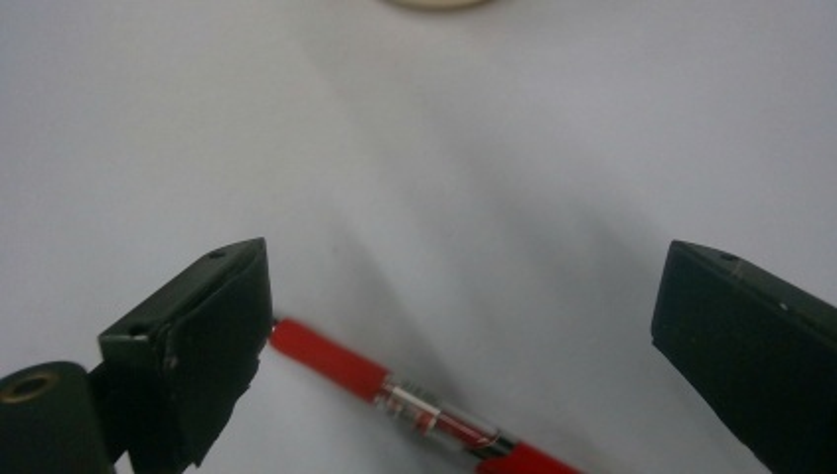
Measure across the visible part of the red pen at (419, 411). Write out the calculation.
Real size: about 1.2 cm
Edges: (412, 426), (429, 393)
Size in pixels = sqrt((429 - 412)^2 + (426 - 393)^2) = 37 px
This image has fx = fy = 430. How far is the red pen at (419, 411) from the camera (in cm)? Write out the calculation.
Depth = focal length * real size / size in pixels = 430 * 1.2 / 37 = 13.9 cm
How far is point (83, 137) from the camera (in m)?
0.178
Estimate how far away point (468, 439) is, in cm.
13.6
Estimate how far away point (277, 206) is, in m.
0.165
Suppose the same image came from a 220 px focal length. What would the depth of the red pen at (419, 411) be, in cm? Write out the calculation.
Depth = focal length * real size / size in pixels = 220 * 1.2 / 37 = 7.1 cm
